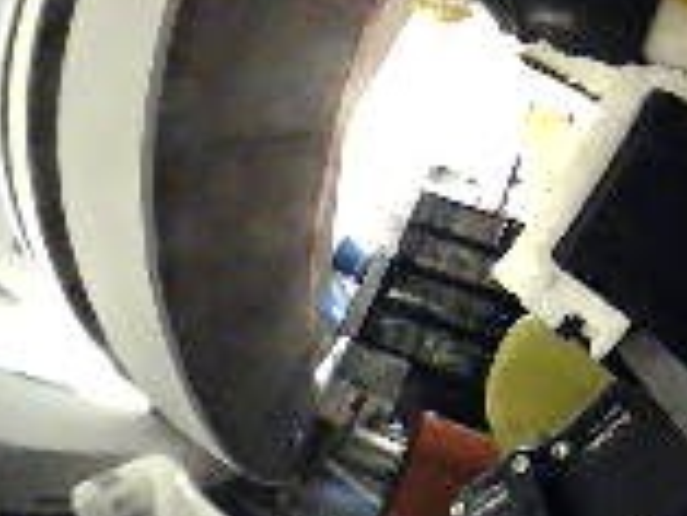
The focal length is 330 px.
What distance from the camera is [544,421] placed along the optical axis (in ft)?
2.026

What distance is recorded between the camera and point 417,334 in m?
3.753

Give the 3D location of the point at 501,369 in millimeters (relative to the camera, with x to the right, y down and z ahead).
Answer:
(345, 265, 687)

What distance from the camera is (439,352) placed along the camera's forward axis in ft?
11.925

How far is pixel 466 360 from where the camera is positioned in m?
3.508

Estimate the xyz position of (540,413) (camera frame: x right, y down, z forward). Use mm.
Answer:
(416, 364, 624)

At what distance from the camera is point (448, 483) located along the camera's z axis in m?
2.435

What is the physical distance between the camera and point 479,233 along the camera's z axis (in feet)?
11.935

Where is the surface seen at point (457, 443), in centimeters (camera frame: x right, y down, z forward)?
(86.5, 159.5, 250.9)

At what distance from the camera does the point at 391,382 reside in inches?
156.80

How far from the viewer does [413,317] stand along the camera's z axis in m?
3.778

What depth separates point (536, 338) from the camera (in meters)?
0.628
